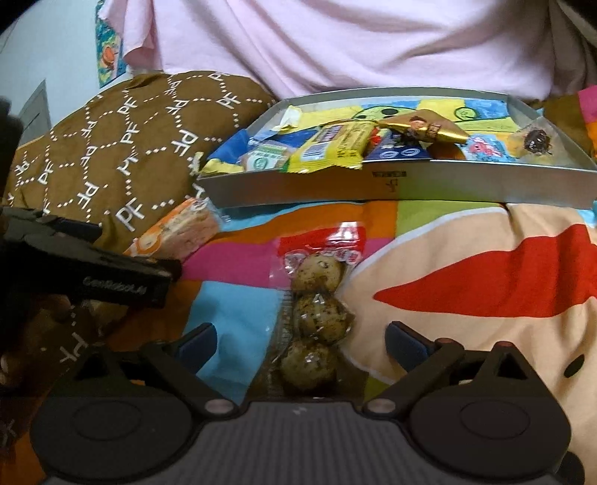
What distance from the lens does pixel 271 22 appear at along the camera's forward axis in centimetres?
33.6

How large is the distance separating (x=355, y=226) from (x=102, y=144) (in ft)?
1.137

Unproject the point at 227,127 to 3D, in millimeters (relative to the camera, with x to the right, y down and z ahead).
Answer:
(-89, -160, 301)

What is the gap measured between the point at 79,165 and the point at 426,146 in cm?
39.3

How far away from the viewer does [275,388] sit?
13.7cm

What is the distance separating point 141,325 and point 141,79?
413 mm

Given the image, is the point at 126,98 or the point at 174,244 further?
the point at 126,98

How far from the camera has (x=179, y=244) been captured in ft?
0.654

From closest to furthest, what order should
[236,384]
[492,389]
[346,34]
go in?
1. [492,389]
2. [236,384]
3. [346,34]

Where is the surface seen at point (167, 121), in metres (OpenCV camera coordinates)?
(-0.159, -0.164, 0.274)

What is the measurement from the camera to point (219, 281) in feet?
0.601

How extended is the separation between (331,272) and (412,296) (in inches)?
1.91

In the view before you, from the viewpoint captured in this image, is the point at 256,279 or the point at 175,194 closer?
the point at 256,279

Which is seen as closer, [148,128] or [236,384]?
[236,384]

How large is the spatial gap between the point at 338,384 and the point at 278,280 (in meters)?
0.073

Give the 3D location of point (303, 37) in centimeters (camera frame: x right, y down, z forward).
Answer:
(0.4, -35.1, 33.6)

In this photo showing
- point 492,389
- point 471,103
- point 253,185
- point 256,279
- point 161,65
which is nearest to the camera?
point 492,389

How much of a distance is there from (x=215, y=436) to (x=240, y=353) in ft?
0.373

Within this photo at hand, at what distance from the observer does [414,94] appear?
31.9 centimetres

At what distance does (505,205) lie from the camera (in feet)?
0.520

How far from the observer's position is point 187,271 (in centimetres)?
19.8

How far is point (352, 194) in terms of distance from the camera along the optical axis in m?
0.196

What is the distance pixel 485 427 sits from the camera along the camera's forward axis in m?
0.040
